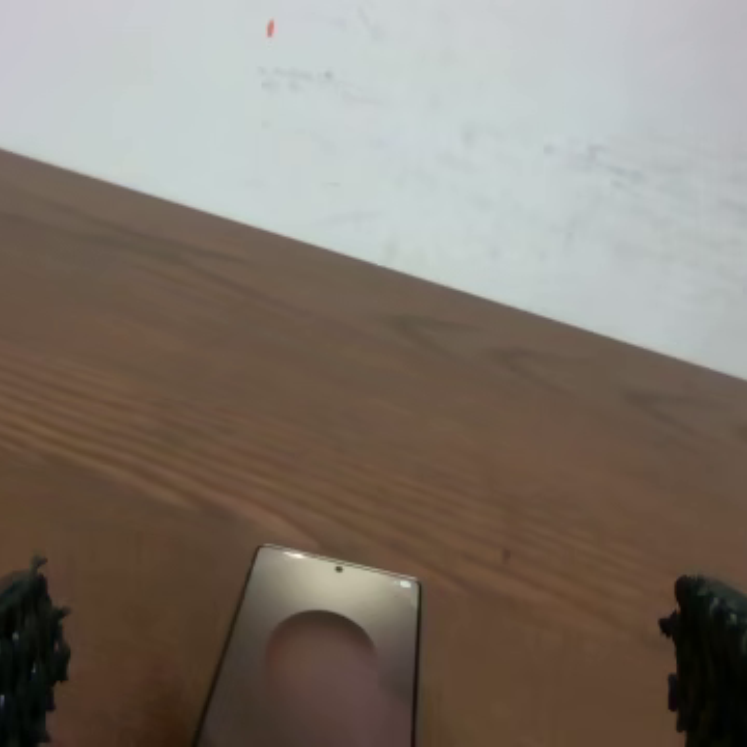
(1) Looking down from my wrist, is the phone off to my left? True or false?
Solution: True.
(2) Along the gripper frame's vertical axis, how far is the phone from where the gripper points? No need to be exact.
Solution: 6 inches down relative to the gripper axis.
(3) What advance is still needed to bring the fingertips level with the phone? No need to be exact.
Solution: Roughly 4 inches ahead of the tips.
